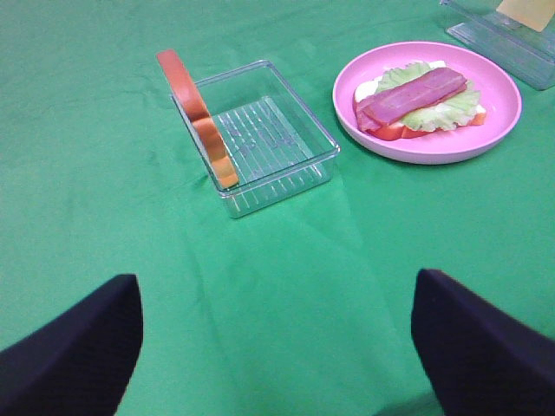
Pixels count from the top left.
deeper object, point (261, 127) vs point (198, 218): point (261, 127)
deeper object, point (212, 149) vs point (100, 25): point (100, 25)
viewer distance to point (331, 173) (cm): 46.9
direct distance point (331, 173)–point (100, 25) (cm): 52.3
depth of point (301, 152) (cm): 50.1
